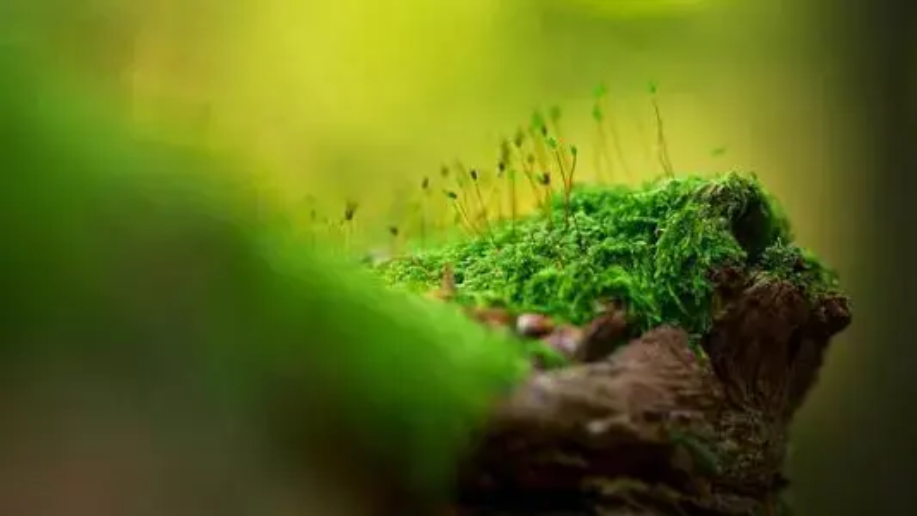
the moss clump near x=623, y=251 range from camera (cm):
37.4
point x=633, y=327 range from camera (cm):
34.9
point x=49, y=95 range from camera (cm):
27.9
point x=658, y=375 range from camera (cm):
33.1
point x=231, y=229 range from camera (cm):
29.1
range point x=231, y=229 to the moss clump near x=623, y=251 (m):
0.123
